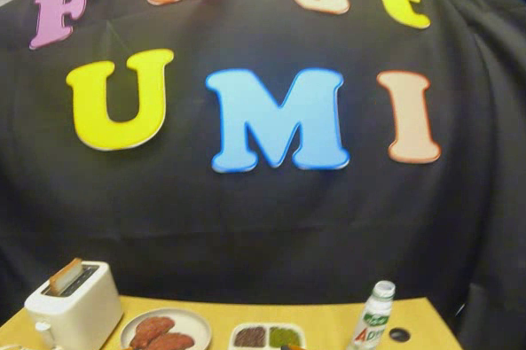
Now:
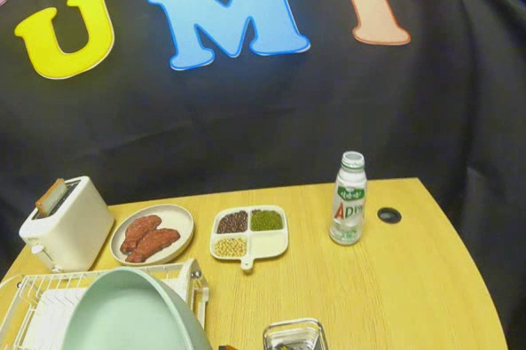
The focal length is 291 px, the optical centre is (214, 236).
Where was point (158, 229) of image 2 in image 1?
[171, 333]
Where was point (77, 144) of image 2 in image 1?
[99, 224]
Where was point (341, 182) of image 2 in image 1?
[368, 310]
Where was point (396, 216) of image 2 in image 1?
[405, 335]
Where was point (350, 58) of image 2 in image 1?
[382, 176]
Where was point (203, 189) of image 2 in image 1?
[221, 296]
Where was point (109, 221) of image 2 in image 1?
[119, 313]
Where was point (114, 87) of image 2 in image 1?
[153, 174]
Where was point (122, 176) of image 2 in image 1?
[138, 268]
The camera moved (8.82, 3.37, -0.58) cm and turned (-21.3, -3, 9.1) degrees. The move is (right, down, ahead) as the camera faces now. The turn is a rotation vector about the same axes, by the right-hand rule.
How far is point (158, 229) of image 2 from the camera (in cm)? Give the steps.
Match in image 1: (171, 333)
Lens distortion: too large to triangulate
Depth ≈ 65.3 cm
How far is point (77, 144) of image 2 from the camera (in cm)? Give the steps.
Match in image 1: (99, 224)
Lens distortion: too large to triangulate
Depth ≈ 75.3 cm
